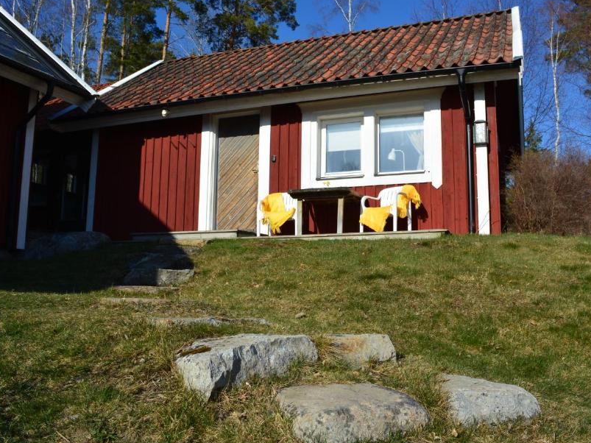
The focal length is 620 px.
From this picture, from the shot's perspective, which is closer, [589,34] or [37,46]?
[37,46]

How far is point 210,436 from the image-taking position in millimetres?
3193

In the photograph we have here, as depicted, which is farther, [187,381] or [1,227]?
[1,227]

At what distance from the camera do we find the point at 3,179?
9983mm

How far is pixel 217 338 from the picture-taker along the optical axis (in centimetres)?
417

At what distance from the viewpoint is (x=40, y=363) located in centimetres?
380

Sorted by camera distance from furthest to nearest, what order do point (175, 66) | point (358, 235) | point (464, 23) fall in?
point (175, 66) → point (464, 23) → point (358, 235)

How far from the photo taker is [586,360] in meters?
5.26

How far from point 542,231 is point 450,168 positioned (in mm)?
1764

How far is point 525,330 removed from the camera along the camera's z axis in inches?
229

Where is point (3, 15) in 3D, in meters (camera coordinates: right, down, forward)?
(-5.19, -3.67, 11.20)

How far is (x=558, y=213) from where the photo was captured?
9947 millimetres

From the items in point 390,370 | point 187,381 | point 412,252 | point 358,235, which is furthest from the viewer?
point 358,235

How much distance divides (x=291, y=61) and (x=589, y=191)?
605 cm

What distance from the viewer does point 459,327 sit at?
5906mm

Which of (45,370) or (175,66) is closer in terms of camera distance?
(45,370)

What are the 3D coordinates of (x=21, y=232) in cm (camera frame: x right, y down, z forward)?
(-441, 18, 1010)

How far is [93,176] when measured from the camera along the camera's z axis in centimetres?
1283

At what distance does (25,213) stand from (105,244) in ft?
4.57

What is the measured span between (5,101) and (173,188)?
331cm

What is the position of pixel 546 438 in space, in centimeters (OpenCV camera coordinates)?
(140, 121, 346)

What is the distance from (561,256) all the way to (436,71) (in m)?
3.74

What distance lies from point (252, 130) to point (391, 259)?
5010 millimetres
